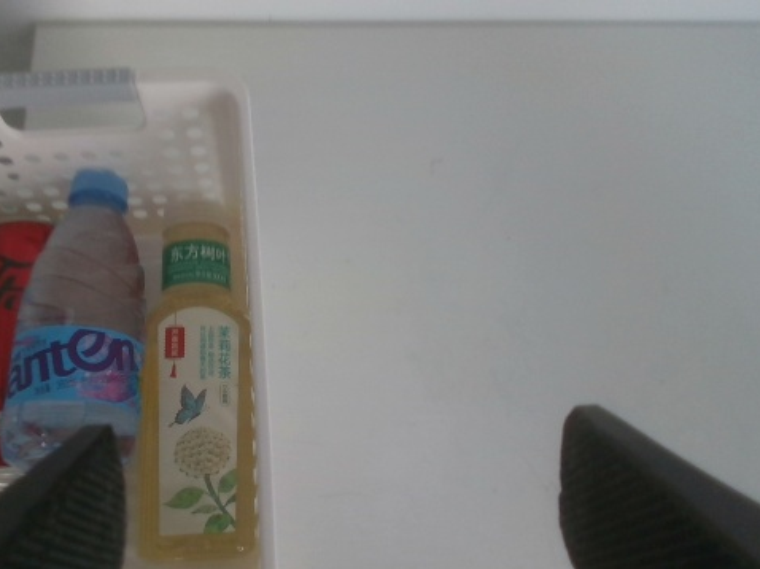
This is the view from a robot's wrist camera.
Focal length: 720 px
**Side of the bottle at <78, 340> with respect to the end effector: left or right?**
left

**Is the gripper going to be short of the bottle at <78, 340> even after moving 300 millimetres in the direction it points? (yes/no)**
no

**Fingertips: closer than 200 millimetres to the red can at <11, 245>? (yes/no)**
no

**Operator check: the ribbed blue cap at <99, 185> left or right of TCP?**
left

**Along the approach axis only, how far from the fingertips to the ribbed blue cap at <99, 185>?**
278 millimetres

